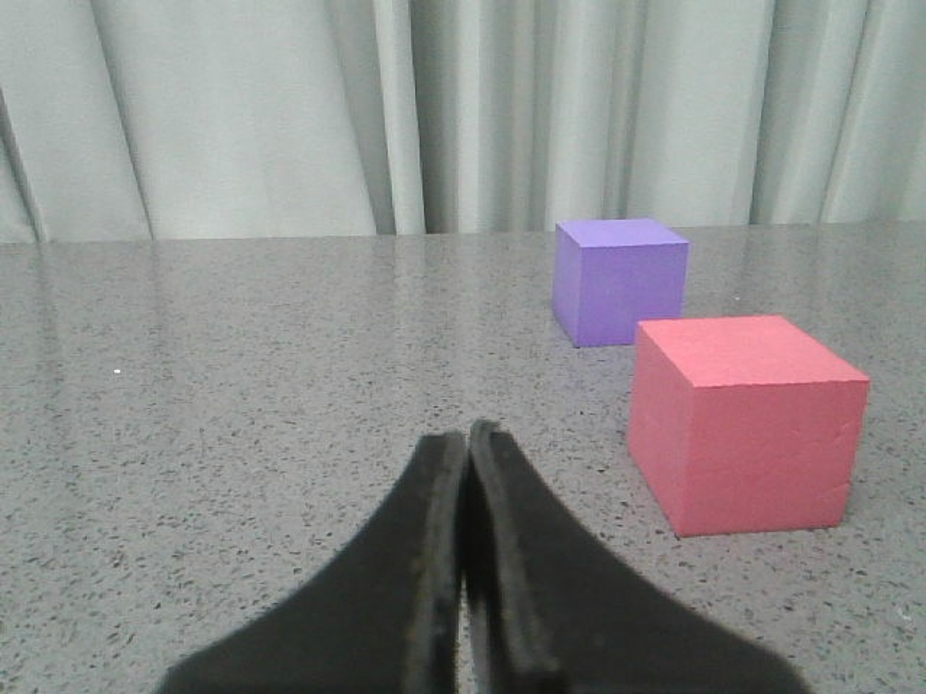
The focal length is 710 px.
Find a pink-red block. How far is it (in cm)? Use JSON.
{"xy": [747, 411], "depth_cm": 23.5}
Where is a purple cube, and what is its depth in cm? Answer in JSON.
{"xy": [618, 275], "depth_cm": 39.2}
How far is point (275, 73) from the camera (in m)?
0.60
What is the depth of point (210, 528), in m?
0.26
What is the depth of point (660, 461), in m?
0.26
